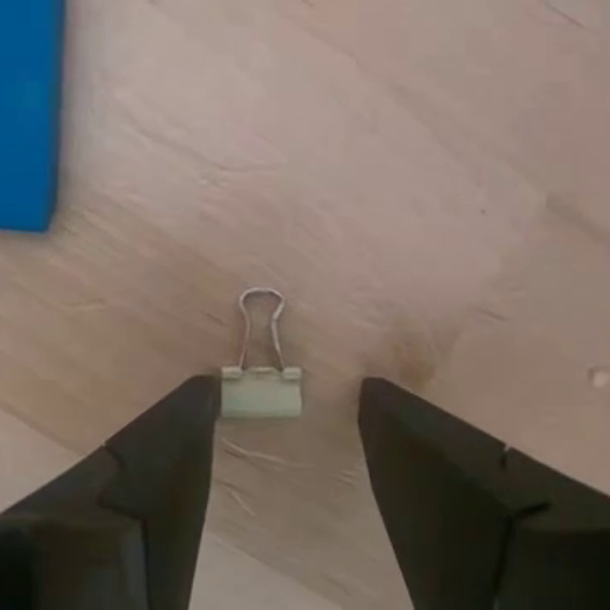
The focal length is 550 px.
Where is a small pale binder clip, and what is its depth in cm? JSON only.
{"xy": [260, 388], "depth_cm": 10.8}
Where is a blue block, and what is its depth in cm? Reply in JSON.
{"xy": [0, 33], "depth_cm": 9.8}
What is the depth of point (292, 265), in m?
0.11
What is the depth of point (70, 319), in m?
0.11
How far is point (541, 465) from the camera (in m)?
0.06
